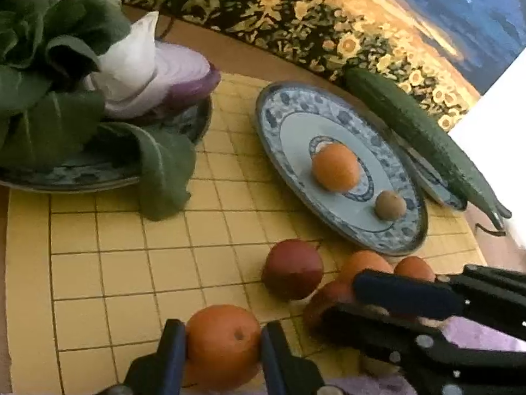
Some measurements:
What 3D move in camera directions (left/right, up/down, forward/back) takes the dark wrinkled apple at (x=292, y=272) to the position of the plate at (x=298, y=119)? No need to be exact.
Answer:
right by 1 inch / up by 5 inches / forward by 4 inches
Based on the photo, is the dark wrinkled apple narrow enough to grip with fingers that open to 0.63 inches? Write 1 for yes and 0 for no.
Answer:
0
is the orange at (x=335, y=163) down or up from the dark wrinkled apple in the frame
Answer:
up
